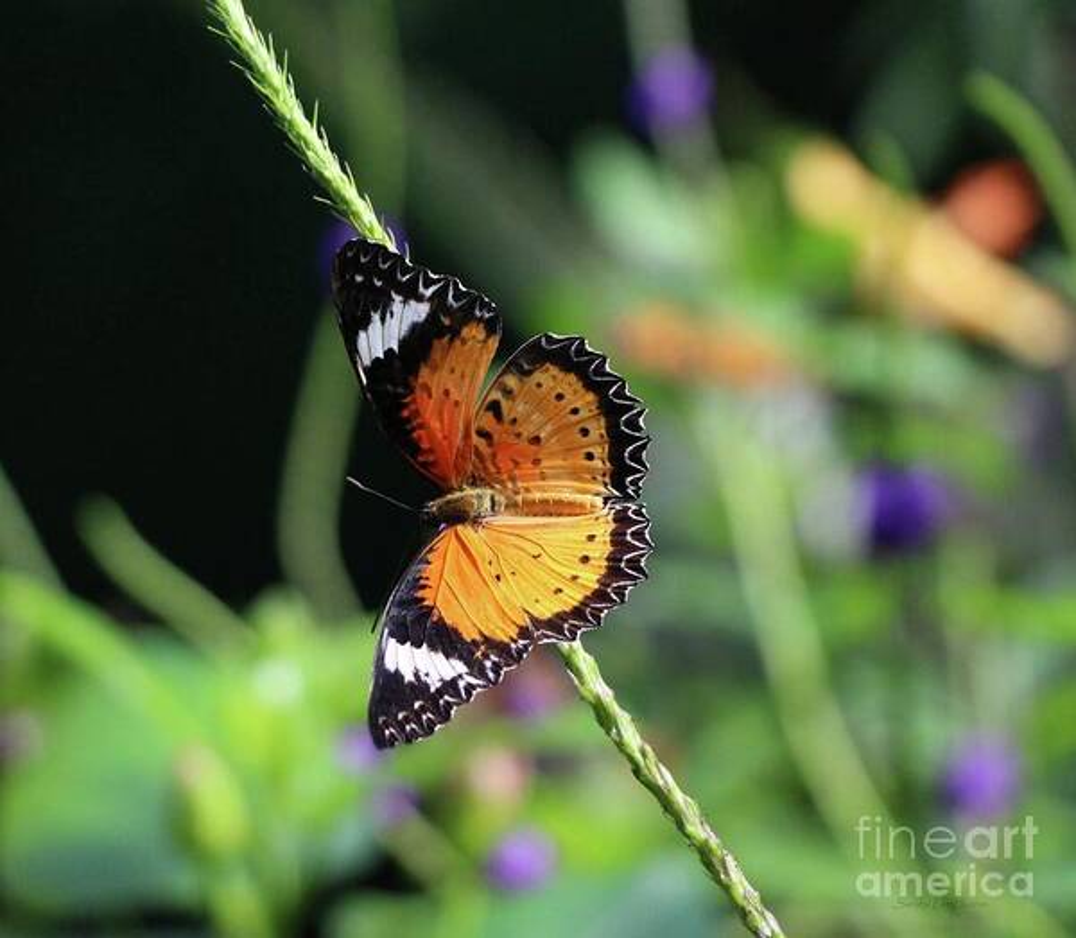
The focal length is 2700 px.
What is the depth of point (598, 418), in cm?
36.9
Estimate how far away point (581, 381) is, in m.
0.37
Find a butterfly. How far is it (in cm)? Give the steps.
Location: (490, 483)
Edges: (454, 278), (511, 666)
Size in pixels = sqrt((511 - 454)**2 + (666 - 278)**2) = 392 px
Physical size ~ 5.4 cm
Distance from the camera = focal length * physical size / size in pixels = 2700 * 5.4 / 392 = 37.2 cm
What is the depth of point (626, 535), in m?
0.36
